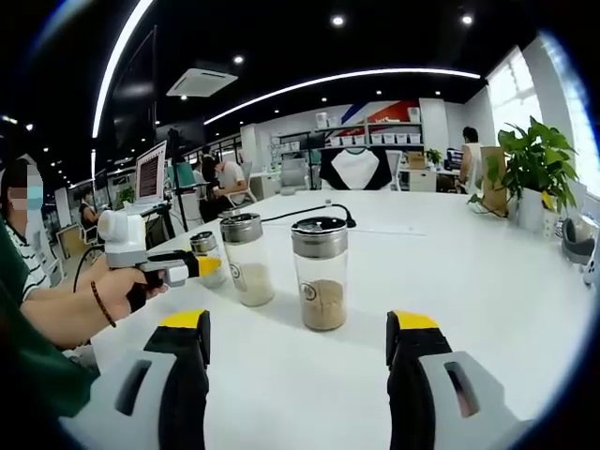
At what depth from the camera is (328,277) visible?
0.584ft

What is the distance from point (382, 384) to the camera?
0.396 ft

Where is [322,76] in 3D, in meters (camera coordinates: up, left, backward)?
(2.990, -0.480, -3.149)

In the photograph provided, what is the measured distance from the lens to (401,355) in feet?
0.205

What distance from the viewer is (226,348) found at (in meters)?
0.182

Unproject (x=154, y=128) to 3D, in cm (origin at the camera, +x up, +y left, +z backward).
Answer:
(43.9, 65.7, -64.8)

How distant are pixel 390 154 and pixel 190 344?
2.146 m

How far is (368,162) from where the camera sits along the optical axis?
118.8 cm

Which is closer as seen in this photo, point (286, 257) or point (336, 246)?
point (336, 246)

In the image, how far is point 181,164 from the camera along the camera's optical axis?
1.590 m

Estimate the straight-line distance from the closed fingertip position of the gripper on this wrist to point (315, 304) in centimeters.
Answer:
6.7

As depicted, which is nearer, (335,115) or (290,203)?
(290,203)

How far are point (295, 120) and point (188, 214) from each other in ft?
14.856

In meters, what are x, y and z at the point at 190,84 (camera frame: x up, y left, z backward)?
(2.161, 1.655, -2.146)

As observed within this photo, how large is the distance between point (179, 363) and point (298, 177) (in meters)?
3.551

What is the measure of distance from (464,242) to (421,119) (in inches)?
191.77

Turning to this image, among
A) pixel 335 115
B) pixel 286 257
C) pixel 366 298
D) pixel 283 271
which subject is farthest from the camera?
pixel 335 115

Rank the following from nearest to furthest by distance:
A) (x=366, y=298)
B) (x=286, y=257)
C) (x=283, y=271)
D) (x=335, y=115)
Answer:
(x=366, y=298) → (x=283, y=271) → (x=286, y=257) → (x=335, y=115)

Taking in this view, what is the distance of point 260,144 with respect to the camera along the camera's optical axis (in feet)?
18.897

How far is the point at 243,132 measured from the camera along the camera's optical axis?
17.693 feet

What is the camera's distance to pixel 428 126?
3.528 m

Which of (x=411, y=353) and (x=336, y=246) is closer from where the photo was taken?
(x=411, y=353)

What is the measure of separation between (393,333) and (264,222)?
57.7 cm

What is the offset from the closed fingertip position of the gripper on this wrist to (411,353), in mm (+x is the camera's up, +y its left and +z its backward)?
(0, -37, 67)

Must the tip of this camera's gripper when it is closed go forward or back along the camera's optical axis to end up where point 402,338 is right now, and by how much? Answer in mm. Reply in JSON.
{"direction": "back", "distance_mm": 55}

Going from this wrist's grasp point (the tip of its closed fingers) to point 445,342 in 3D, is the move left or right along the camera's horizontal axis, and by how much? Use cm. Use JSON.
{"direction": "right", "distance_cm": 5.8}

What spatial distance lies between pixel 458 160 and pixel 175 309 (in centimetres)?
334.2
